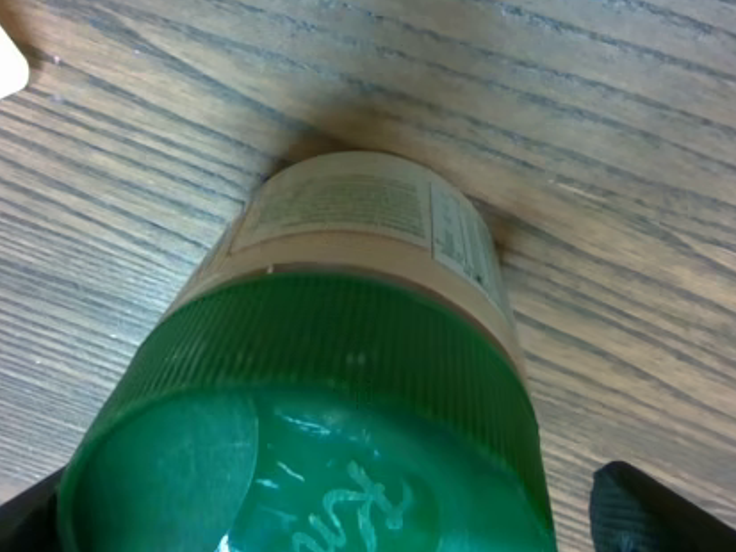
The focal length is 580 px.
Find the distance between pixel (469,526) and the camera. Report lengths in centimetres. ~6.8cm.
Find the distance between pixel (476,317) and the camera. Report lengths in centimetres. ~8.9cm.
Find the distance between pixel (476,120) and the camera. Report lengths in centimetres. ~12.9cm.
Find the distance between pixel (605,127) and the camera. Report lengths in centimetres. ~12.7cm.
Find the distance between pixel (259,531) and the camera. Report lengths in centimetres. ~7.0cm.
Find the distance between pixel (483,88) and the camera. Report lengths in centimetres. ~12.5cm.
